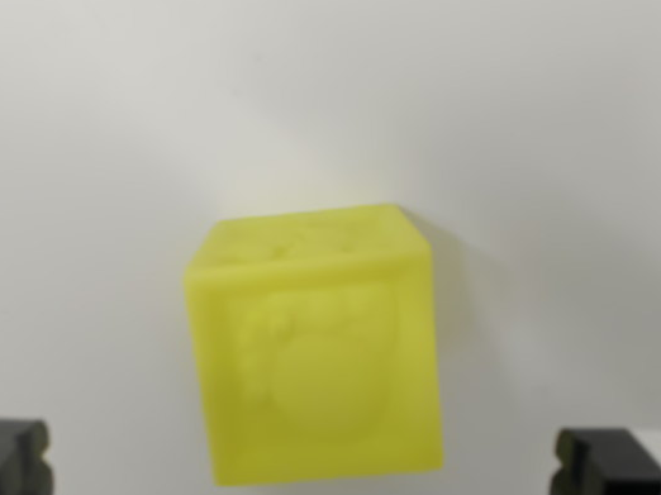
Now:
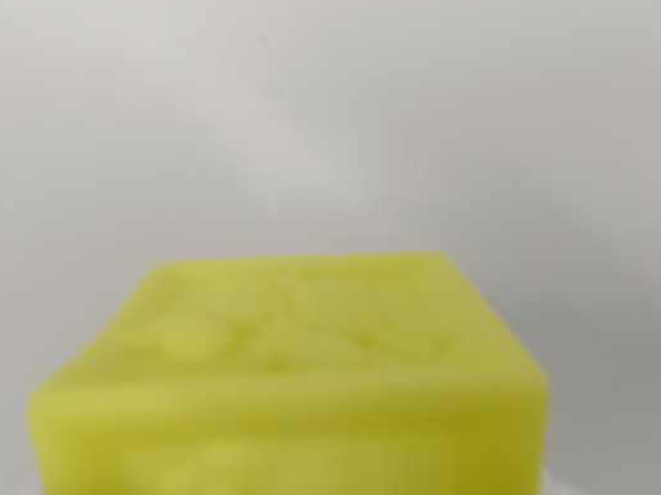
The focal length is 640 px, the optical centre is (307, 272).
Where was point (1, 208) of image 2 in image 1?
out of view
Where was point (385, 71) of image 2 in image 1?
[400, 83]
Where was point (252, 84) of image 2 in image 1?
[248, 108]
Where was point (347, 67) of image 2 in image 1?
[356, 82]
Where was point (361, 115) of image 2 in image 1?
[375, 136]
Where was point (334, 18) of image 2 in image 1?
[338, 27]
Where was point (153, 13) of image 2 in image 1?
[130, 35]
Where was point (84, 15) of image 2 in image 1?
[51, 44]
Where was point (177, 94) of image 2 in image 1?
[164, 125]
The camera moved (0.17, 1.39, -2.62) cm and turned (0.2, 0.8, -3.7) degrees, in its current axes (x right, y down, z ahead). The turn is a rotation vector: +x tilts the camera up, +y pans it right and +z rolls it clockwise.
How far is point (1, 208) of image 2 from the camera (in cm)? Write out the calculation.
In image 1: out of view, so can't triangulate
Depth ≈ 21.7 cm
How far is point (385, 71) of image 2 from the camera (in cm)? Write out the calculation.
In image 1: (400, 83)
Lens distortion: small
Without the rotation = (400, 83) rotated by (-0.2, -0.8, 3.7) degrees = (403, 92)
Shift in y = 92 − 71 = 21 px
Pixels from centre = 92 − 272 = -180 px
Depth = (focal length × move down − pixels from centre × move ahead) ÷ shift = (640 × 1.39 − (-180) × (-2.62)) ÷ 21 = (889.6 − 471.6) ÷ 21 = 418 ÷ 21 = 19.9 cm
